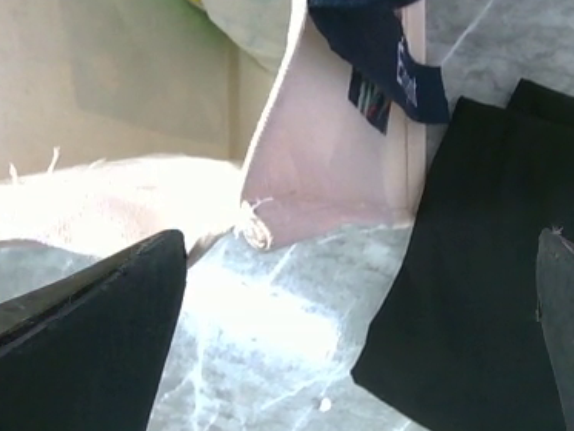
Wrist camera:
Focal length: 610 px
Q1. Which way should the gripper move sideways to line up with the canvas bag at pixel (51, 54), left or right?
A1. Left.

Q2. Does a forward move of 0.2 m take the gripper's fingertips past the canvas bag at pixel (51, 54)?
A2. Yep.

